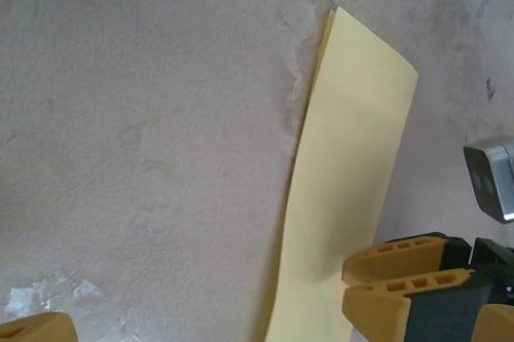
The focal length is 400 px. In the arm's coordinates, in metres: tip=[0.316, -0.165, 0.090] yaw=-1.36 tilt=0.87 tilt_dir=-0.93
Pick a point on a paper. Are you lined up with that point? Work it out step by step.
Paper: pixel (364, 86)
Where the gripper would land if it went straight down: (120, 255)
Gap right in the image ≈ 0.154 m
Gap up in the image ≈ 0.070 m
Image right, in the arm's axes = (cos(yaw), sin(yaw)) = (cos(-1.36), sin(-1.36)) = (0.209, -0.978)
Image up, in the arm's axes = (-sin(yaw), cos(yaw)) = (0.978, 0.209)
Move = gap right · image right + gap up · image up = 0.154 · (0.209, -0.978) + 0.070 · (0.978, 0.209) = (0.101, -0.136) m
Goal = tip + move = (0.316, -0.165) + (0.101, -0.136) = (0.417, -0.301) m
Distance to move = √(0.101² + (-0.136)²) = 0.169 m
Lined up (within 0.02 m)? 0.169 ≥ 0.02, so no
